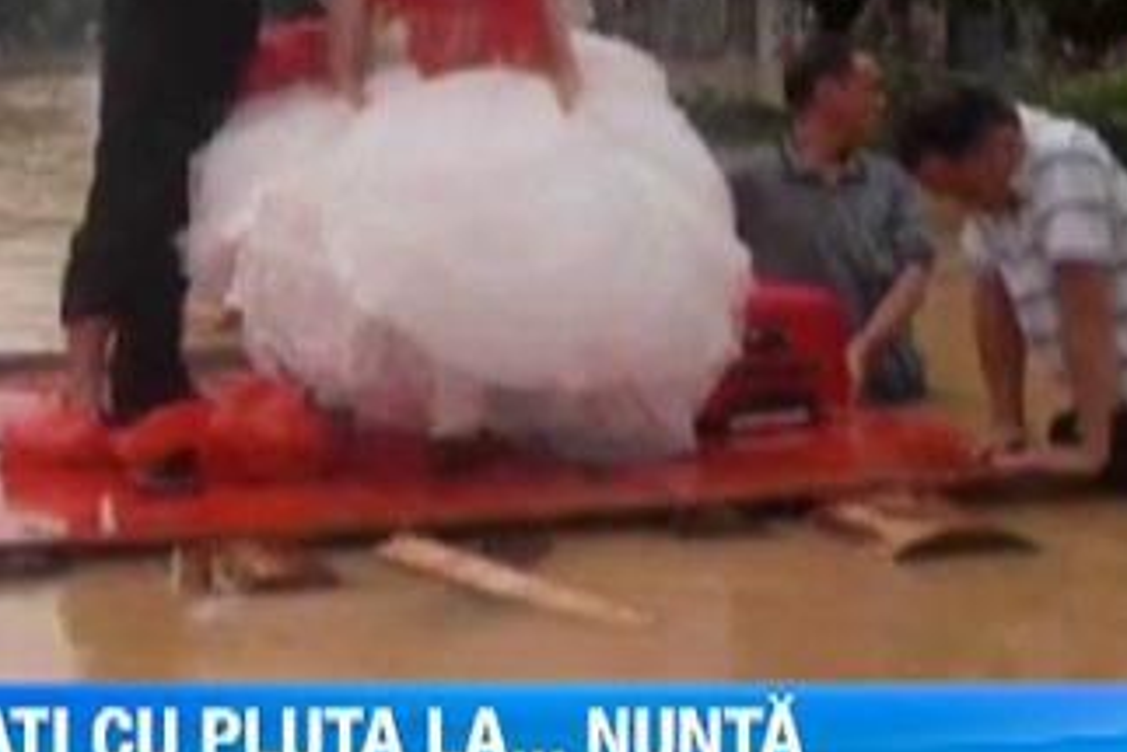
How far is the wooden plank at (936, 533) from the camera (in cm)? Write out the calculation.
Edges: (815, 513), (1031, 546)
True size ≈ 35.8 cm
Apparent size = √((1031 − 815)² + (546 − 513)²) = 219 px
Focal length ≈ 2470 px
Distance = focal length × true size ÷ apparent size = 2470 × 35.8 ÷ 219 = 403.8 cm
